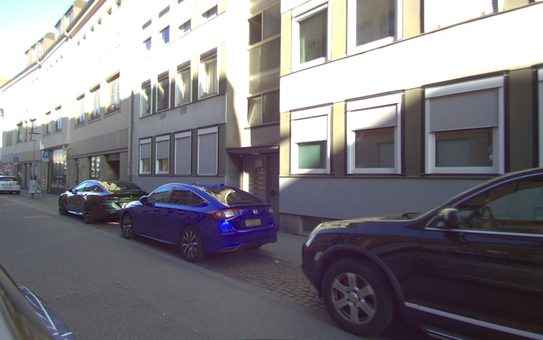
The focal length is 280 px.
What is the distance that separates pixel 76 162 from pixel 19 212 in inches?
381

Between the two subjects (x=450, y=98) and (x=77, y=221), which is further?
(x=77, y=221)

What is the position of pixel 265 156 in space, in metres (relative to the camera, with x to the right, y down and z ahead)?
(-0.07, -0.39, 9.13)

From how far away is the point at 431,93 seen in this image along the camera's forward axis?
533 centimetres

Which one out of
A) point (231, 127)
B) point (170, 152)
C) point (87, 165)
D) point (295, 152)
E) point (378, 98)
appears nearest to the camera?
point (378, 98)

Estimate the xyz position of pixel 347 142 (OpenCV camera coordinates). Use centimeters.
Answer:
(183, -59, 640)

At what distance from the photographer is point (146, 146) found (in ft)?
42.8

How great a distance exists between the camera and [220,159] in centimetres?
939

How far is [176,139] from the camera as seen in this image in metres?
11.2

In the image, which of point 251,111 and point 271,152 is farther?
point 251,111

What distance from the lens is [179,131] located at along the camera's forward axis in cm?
1110

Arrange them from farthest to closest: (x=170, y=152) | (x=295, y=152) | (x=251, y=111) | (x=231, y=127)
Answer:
(x=170, y=152) → (x=251, y=111) → (x=231, y=127) → (x=295, y=152)

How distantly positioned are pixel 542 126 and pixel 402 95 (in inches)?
85.9

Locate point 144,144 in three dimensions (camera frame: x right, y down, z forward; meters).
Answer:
(-5.72, -1.13, 13.13)

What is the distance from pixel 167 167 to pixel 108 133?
24.0 ft

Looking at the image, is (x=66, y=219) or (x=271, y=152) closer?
(x=271, y=152)

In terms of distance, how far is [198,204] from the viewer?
17.0 feet

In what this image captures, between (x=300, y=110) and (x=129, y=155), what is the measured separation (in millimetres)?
10340

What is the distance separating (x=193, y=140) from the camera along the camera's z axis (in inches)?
414

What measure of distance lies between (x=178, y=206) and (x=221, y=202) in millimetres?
1042

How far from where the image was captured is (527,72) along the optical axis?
14.6ft

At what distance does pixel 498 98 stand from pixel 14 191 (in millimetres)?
31148

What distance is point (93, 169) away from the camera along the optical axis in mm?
18246
